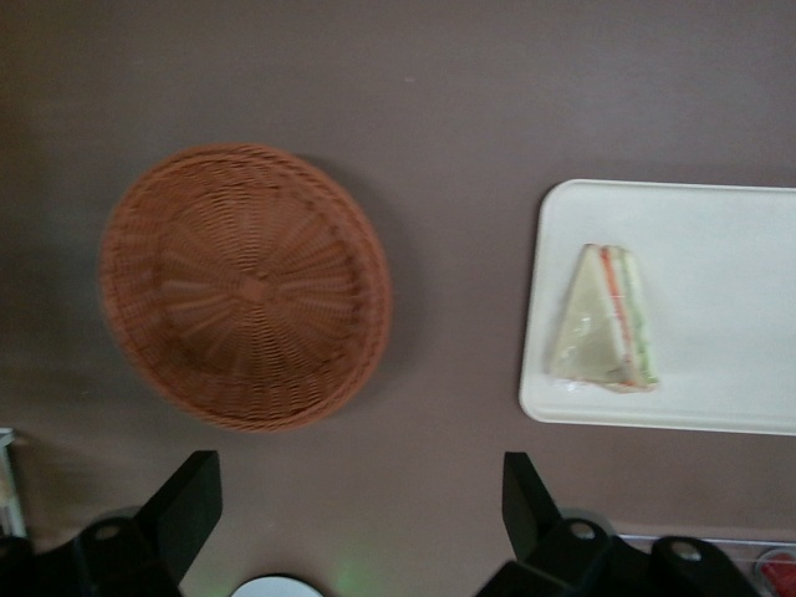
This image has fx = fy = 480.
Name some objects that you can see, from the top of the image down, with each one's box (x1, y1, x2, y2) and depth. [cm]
brown wicker basket: [101, 144, 392, 430], 51.0 cm
white rectangular tray: [520, 180, 796, 435], 48.7 cm
wrapped triangle sandwich: [550, 245, 658, 393], 50.3 cm

